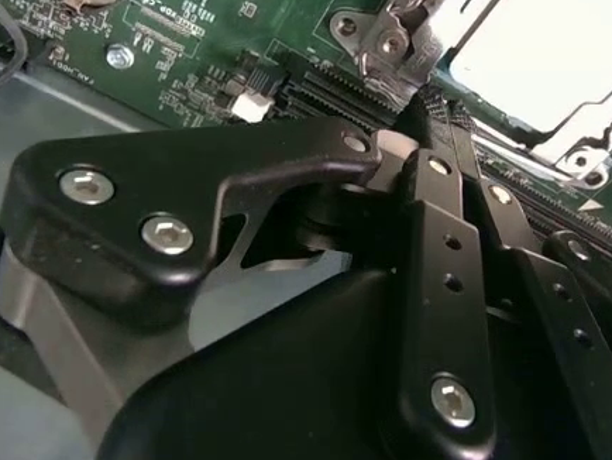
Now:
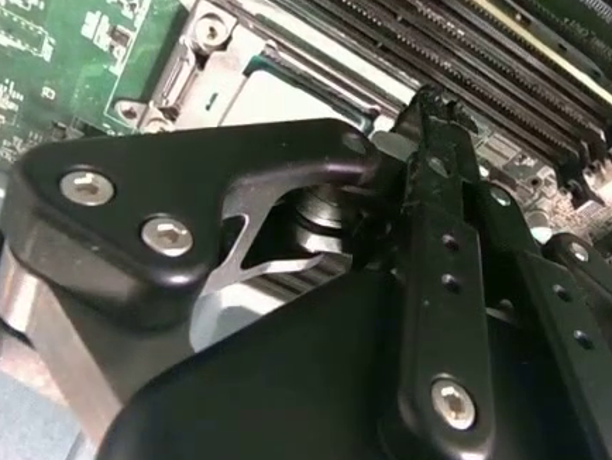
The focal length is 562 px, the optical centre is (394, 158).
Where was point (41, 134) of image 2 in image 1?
[224, 69]
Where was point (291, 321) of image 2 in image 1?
on the gripper
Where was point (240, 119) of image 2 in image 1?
[504, 19]
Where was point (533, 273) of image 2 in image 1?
on the gripper
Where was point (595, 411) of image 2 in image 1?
on the gripper
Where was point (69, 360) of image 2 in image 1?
on the gripper
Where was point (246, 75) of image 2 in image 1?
out of view
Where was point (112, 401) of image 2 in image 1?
on the gripper
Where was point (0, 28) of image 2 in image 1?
out of view
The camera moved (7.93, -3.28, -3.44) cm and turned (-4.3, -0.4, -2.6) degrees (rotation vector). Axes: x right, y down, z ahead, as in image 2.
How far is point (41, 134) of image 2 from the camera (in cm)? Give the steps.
Same point in image 1: (224, 69)
Lens distortion: small
With the camera's turn undone = (224, 69) rotated by (4.3, 0.4, 2.6) degrees = (231, 18)
Shift in x = 231 - 41 = 190 px
Pixels from centre = 231 - 394 = -163 px
Depth = (focal length × move right - pixels from centre × move ahead) / shift = (562 × 7.93 - (-163) × (-3.44)) / 190 = (4456.66 - 560.72) / 190 = 3895.94 / 190 = 20.5 cm
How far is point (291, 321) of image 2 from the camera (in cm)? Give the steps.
Same point in image 1: it moves with the camera, so can't triangulate
Estimated depth ≈ 7.2 cm
